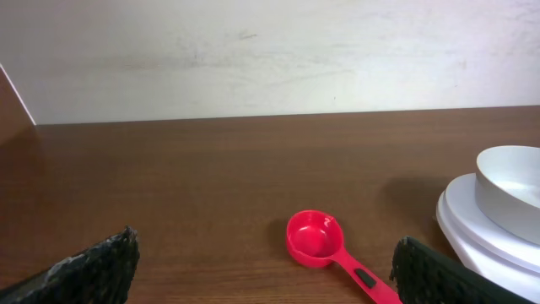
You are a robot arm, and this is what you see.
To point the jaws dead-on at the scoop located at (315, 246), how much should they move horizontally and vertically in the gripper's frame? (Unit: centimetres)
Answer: right 5.1cm; down 15.2cm
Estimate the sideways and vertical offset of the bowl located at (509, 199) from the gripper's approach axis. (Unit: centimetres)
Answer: right 21.2cm; down 7.0cm
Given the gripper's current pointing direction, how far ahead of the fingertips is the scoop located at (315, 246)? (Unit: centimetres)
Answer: 15.4cm
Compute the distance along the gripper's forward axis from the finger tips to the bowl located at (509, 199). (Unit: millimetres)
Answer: 127mm
